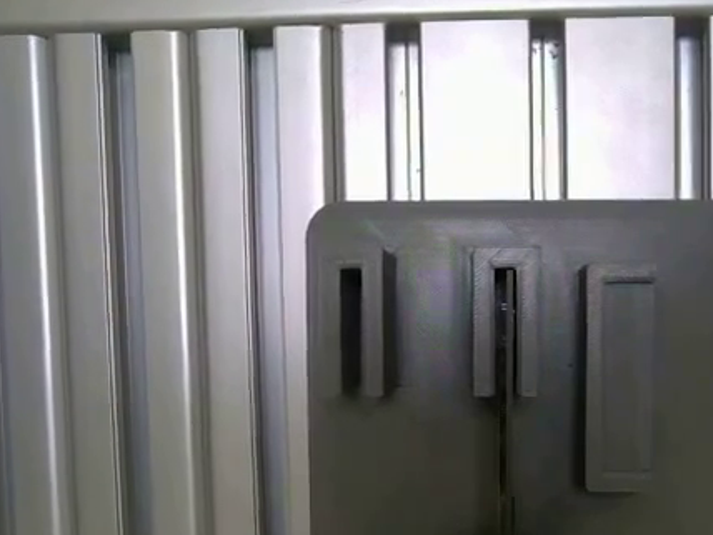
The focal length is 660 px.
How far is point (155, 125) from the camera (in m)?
0.182
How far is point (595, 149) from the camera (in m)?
0.180
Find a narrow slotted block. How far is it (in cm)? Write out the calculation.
Location: (620, 292)
Edges: (619, 265), (619, 490)
Size in the image = 490 - 265 = 225 px
Real size ≈ 5.7 cm
Distance = focal length × real size / size in the image = 660 × 5.7 / 225 = 16.7 cm
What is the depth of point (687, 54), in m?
0.182
